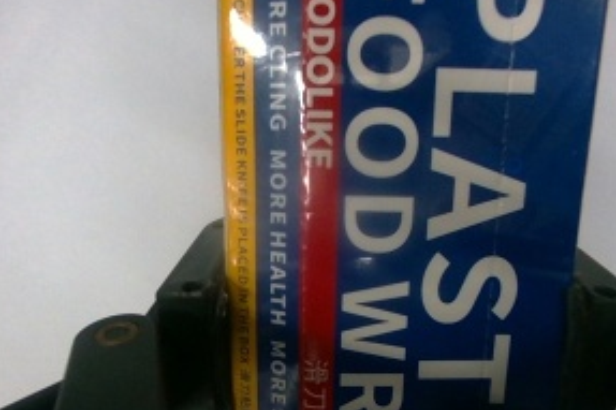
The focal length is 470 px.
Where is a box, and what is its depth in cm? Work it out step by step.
Pixel: (411, 228)
Endpoints: (228, 227), (576, 227)
Size in the image = 576 − 228 = 348 px
Actual size ≈ 4.5 cm
Distance from the camera = focal length × actual size / size in the image = 470 × 4.5 / 348 = 6.1 cm
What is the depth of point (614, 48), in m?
0.212
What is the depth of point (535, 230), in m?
0.060
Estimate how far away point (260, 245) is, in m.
0.062
